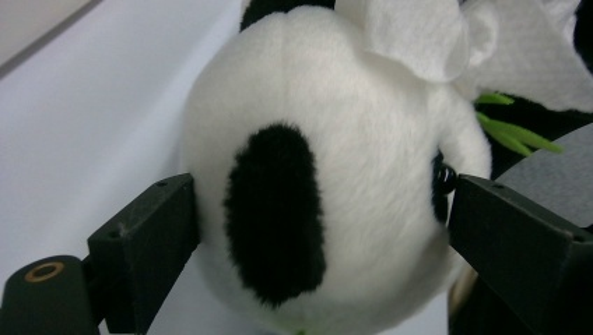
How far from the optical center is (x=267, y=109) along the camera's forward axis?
85 mm

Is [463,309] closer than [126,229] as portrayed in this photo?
No

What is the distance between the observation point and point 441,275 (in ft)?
0.332

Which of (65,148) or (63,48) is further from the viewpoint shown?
(63,48)

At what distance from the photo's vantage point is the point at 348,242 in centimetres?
8.4

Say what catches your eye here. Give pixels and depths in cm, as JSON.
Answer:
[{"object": "panda", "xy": [329, 182], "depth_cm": 8.1}]

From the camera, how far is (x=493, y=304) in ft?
0.954

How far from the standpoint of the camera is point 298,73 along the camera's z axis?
101 millimetres

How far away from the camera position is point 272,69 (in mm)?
103

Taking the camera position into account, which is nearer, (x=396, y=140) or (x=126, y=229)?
(x=126, y=229)

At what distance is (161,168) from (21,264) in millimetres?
80

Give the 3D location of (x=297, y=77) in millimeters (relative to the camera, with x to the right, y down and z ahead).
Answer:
(1, -30, 100)

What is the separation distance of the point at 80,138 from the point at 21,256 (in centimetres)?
7.1

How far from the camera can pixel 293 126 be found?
8.2cm

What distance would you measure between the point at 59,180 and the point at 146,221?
14.3 centimetres

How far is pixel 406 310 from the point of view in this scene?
4.63 inches

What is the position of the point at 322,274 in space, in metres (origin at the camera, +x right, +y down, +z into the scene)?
(0.008, 0.030, 0.085)

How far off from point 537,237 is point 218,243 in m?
0.082
